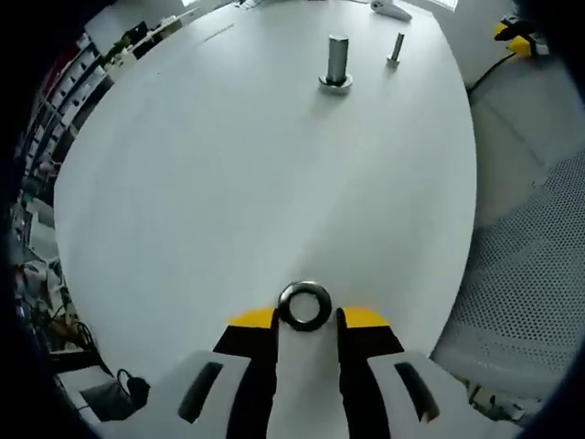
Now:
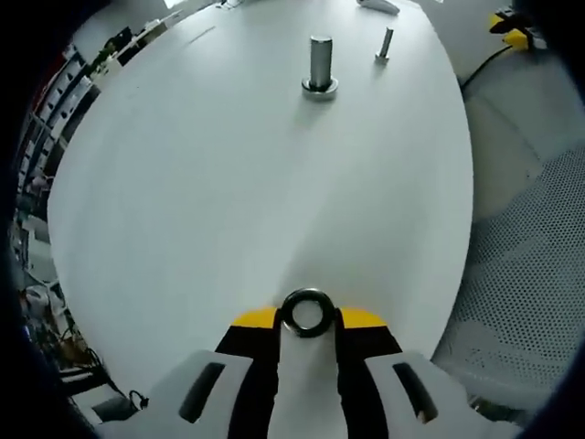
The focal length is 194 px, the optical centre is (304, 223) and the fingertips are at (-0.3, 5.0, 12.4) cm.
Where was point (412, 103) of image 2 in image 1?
[421, 104]
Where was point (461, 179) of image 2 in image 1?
[465, 179]
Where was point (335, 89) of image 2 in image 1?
[349, 84]
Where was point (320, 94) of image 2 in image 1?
[335, 88]
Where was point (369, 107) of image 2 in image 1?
[380, 104]
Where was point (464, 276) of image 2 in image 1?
[464, 280]
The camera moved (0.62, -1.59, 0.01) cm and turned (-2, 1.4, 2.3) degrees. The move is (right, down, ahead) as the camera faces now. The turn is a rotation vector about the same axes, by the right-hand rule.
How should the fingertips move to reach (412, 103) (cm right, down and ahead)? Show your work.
In image 1: (421, 104)
Lens distortion: too large to triangulate
Depth by eye: about 16.5 cm
Right of the camera: about 12.4 cm
Down from the camera: about -13.7 cm
Offset = (right, down, depth) - fingertips = (12.4, -13.7, 16.5) - (-0.3, 5.0, 12.4) = (12.7, -18.7, 4.1) cm
Between the fingers? no
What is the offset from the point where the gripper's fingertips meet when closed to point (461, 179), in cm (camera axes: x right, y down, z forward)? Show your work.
In image 1: (465, 179)
Lens distortion: too large to triangulate
Depth by eye: about 14.6 cm
Right of the camera: about 16.0 cm
Down from the camera: about -4.4 cm
Offset = (right, down, depth) - fingertips = (16.0, -4.4, 14.6) - (-0.3, 5.0, 12.4) = (16.3, -9.4, 2.2) cm
Between the fingers? no
